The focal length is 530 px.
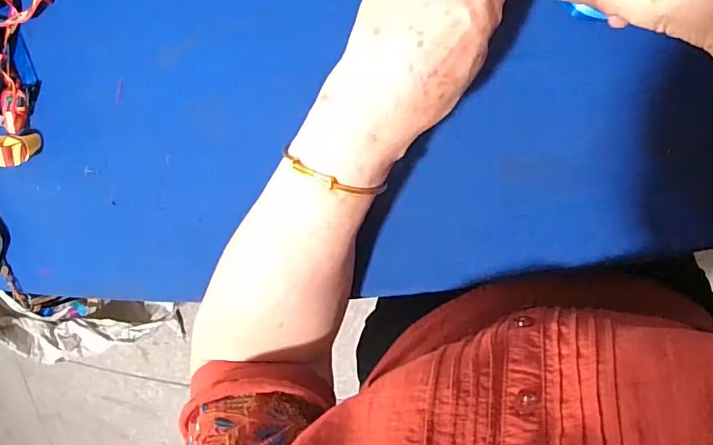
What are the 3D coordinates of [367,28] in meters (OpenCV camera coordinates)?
(0.004, -0.103, 0.269)

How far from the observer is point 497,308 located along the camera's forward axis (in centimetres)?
42.5

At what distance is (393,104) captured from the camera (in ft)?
0.89

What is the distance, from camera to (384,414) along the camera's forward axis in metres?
0.27

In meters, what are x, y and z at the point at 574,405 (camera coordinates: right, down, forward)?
(0.106, 0.100, 0.247)

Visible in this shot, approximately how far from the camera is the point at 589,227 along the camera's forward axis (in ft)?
1.10

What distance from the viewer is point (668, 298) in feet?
1.33

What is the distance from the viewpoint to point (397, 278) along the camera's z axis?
0.38 meters

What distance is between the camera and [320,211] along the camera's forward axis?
301mm

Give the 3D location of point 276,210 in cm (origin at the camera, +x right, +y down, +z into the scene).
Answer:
(-4.8, -0.6, 31.8)

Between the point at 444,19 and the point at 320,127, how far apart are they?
9.0cm

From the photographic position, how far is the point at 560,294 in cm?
41.9

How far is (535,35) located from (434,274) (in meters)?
0.18

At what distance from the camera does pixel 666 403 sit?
214 millimetres
